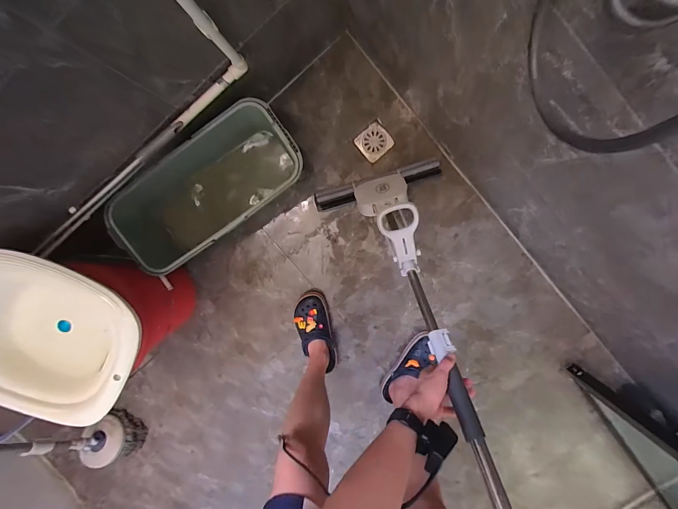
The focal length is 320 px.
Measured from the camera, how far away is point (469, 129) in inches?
30.39

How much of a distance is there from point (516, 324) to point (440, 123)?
27.54 inches

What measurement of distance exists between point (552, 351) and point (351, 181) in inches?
35.10

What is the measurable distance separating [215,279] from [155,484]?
912 mm

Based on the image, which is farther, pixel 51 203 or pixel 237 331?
pixel 237 331

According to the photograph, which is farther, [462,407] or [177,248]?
[177,248]

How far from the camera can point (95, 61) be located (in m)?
0.479

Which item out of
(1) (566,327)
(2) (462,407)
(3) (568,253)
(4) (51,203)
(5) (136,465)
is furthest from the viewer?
(5) (136,465)

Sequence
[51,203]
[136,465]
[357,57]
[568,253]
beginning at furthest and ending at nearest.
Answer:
[136,465], [357,57], [568,253], [51,203]

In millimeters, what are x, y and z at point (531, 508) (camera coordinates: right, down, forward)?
(720, 948, 1182)

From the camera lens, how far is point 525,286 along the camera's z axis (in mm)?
1057

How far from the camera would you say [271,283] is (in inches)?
41.45

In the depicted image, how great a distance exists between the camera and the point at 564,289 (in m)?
0.989

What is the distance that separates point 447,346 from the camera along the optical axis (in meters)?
0.603

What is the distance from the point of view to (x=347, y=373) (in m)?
1.098

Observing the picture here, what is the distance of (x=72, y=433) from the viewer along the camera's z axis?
3.659 ft

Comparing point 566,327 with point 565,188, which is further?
point 566,327

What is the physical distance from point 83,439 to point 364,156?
1.368m

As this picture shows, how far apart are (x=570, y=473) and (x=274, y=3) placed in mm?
1702

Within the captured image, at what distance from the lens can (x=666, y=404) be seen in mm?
971

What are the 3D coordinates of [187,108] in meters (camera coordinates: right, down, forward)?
(-0.349, -0.336, 0.727)

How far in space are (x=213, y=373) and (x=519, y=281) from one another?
1.115 m

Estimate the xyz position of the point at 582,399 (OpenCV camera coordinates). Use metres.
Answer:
(0.833, 0.497, 1.084)
